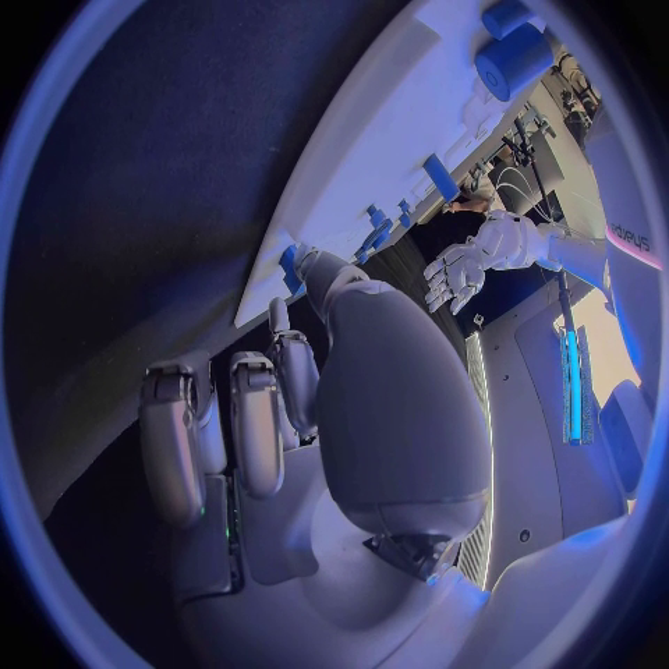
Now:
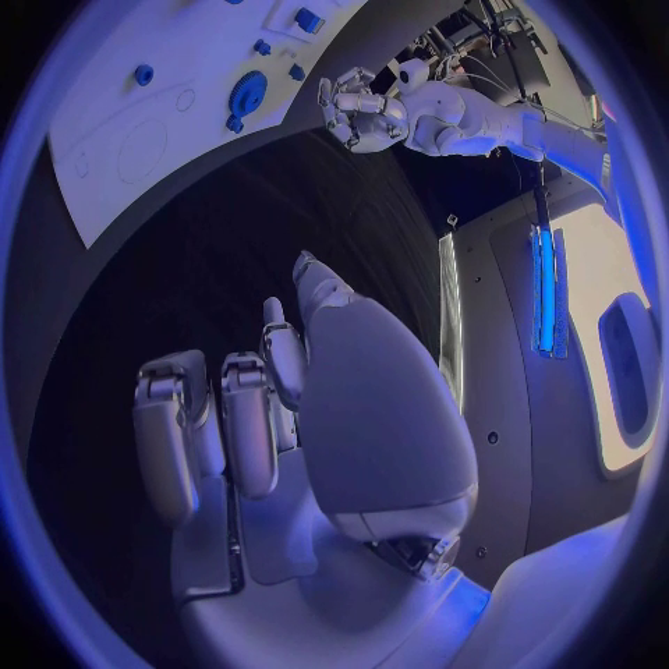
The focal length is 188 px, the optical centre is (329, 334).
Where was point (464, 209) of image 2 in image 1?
[490, 309]
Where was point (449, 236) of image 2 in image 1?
[475, 335]
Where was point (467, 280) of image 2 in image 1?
[495, 380]
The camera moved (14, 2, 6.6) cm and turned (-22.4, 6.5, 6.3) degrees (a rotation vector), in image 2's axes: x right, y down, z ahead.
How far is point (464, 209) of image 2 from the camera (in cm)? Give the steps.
Same point in image 1: (490, 309)
Lens distortion: too large to triangulate
Depth ≈ 232.4 cm
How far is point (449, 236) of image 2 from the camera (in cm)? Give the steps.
Same point in image 1: (475, 335)
Lens distortion: too large to triangulate
Depth ≈ 264.5 cm
